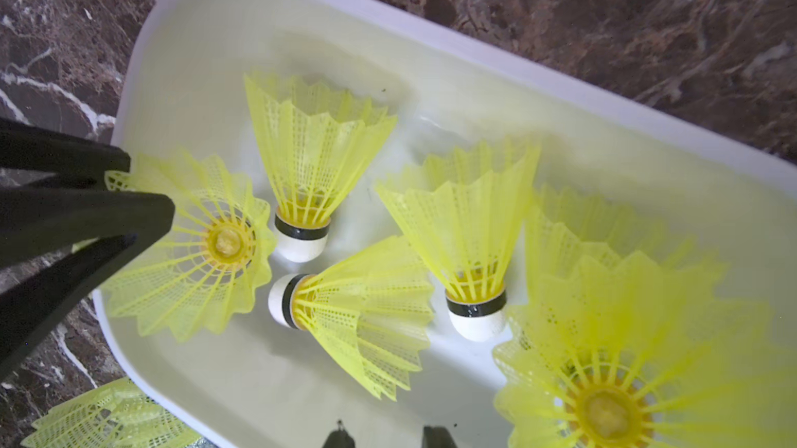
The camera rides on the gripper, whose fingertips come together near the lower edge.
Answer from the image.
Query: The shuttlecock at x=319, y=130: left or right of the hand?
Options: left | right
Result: left
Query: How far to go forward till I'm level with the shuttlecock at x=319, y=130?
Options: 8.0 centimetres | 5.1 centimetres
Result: 8.0 centimetres
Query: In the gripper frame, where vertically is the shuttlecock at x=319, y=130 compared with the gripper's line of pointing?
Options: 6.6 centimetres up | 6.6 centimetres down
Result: 6.6 centimetres up
